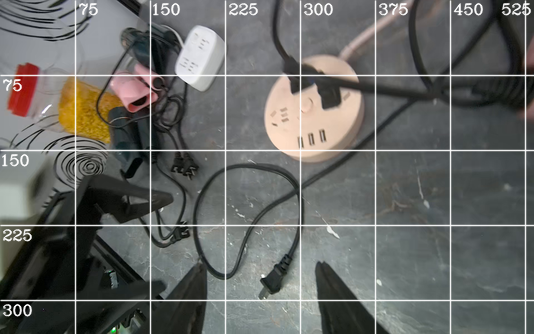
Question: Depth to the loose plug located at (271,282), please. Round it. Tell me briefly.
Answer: I'd say 20cm.

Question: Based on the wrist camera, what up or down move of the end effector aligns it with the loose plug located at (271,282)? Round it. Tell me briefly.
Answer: About 11cm down.

